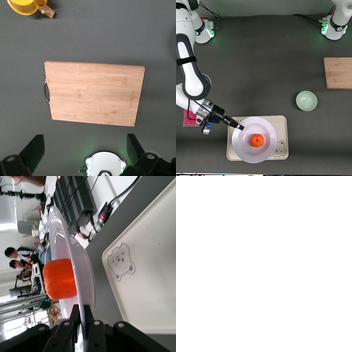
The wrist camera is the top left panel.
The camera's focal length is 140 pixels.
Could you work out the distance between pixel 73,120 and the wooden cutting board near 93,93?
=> 6.0 inches
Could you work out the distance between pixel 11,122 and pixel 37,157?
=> 23.1 inches
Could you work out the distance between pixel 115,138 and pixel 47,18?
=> 20.2 inches
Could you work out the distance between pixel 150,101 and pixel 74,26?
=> 14.2 inches
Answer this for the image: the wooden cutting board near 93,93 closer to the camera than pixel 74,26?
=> no
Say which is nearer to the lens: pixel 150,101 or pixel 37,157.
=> pixel 37,157
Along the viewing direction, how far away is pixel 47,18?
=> 17.1 inches
